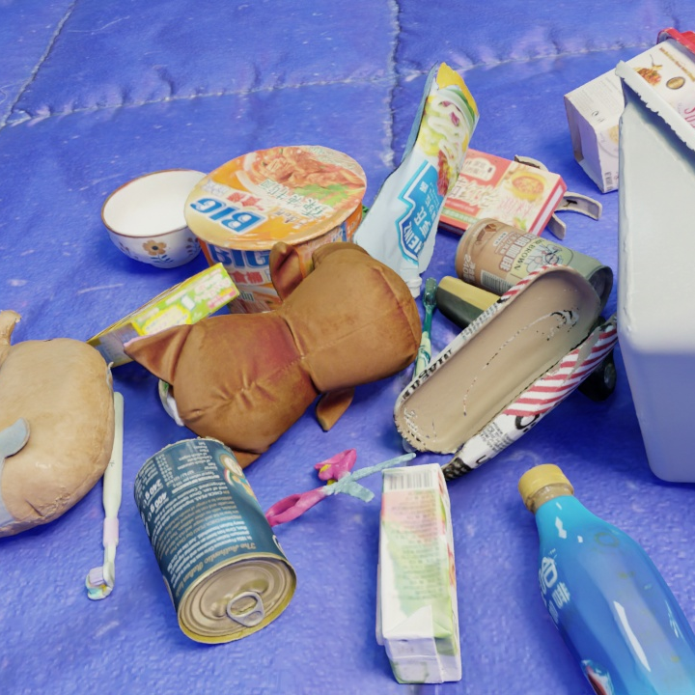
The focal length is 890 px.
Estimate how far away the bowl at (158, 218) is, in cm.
85.3
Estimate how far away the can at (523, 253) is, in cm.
71.3
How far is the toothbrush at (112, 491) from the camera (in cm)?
65.1
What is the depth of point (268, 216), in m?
0.696
